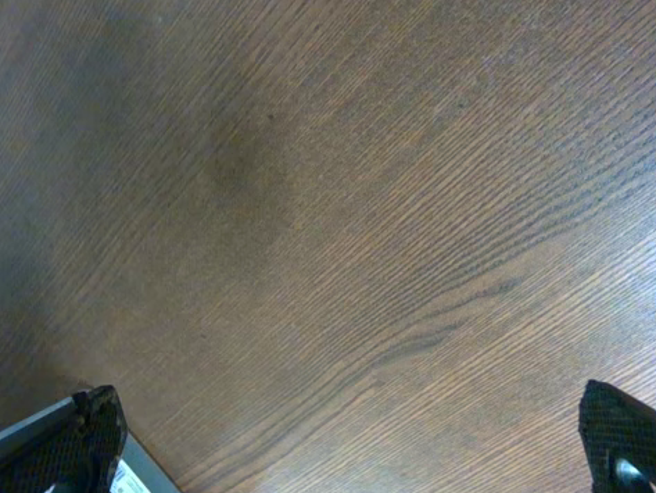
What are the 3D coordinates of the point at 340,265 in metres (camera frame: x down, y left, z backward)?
(0.011, -0.008, -0.265)

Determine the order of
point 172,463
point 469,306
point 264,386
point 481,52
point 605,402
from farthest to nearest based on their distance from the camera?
point 172,463 → point 264,386 → point 469,306 → point 481,52 → point 605,402

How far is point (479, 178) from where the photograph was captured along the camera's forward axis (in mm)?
233

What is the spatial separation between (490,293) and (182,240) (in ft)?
0.630

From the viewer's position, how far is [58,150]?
311 mm

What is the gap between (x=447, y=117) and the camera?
232mm

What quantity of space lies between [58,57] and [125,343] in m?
0.198

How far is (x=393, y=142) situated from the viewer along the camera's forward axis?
243mm

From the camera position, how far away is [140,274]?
31.0 cm

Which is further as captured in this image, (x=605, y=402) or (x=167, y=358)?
(x=167, y=358)

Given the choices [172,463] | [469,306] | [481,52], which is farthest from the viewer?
[172,463]

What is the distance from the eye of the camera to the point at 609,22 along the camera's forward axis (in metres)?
0.203

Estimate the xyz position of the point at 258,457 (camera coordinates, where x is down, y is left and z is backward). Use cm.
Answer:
(14.5, 4.7, -30.9)

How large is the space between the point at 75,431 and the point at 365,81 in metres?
0.212

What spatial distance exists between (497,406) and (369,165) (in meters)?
0.154

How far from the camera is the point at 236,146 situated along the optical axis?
271 millimetres

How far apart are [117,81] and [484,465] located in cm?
32.7

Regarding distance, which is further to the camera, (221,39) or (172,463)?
(172,463)

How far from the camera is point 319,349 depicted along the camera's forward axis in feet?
0.917

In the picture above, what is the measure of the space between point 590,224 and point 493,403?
4.42 inches

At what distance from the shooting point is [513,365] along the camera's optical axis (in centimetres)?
24.6

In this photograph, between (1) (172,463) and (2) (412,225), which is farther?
(1) (172,463)

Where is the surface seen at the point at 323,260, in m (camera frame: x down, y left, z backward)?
(0.008, 0.002, -0.267)
